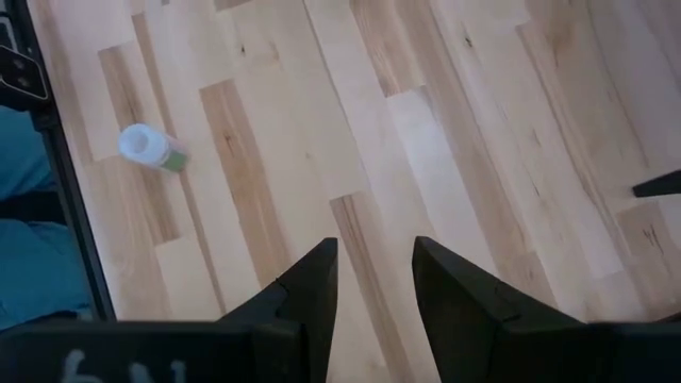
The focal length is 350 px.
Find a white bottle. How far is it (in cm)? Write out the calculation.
Position in the image: (150, 148)
Endpoints: (119, 136), (186, 158)
Span in the image = sqrt((186 - 119)^2 + (158 - 136)^2) = 71 px
Physical span: about 6.1 cm
Distance from the camera = focal length * physical span / span in the image = 350 * 6.1 / 71 = 30.1 cm
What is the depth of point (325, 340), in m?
0.081
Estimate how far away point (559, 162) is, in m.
0.343
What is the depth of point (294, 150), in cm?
34.5
